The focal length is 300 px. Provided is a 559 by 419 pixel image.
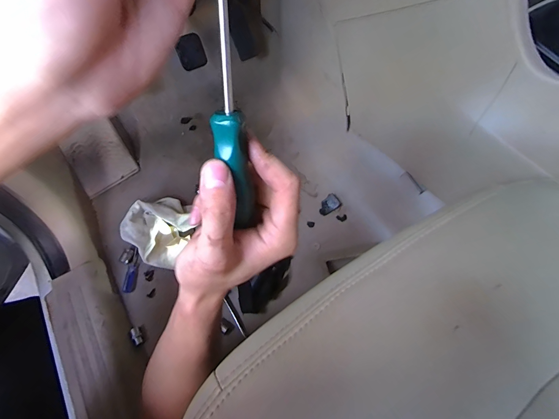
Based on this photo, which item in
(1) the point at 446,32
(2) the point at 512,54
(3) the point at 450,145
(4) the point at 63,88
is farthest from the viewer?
(3) the point at 450,145

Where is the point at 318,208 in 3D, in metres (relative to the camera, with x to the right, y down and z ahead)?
(0.083, -0.003, 0.629)

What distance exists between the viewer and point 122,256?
0.57 m

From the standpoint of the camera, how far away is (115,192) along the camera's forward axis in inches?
25.64

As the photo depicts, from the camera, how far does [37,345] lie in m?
0.58

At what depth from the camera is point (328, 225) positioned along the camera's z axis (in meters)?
0.62

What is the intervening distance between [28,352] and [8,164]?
1.956 ft

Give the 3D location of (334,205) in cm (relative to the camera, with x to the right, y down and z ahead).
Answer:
(11.6, -0.9, 62.7)

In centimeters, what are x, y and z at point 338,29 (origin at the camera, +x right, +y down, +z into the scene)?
(9.8, -29.9, 49.7)

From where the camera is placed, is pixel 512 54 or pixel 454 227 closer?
pixel 454 227

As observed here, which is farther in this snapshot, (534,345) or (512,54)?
(512,54)

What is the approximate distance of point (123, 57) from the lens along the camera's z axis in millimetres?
144

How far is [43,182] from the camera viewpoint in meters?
0.51

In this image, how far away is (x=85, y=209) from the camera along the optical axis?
591 mm

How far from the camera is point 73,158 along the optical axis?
623 mm

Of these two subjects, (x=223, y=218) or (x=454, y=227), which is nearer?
(x=223, y=218)

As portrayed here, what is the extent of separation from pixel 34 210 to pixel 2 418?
37.2 cm

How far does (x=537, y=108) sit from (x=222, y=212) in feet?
1.33

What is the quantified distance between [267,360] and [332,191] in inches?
18.01

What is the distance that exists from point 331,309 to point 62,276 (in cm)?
52.8

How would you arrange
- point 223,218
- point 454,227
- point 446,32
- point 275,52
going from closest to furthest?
point 223,218, point 454,227, point 446,32, point 275,52

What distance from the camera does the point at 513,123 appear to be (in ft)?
1.25

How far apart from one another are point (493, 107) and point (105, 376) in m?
0.67
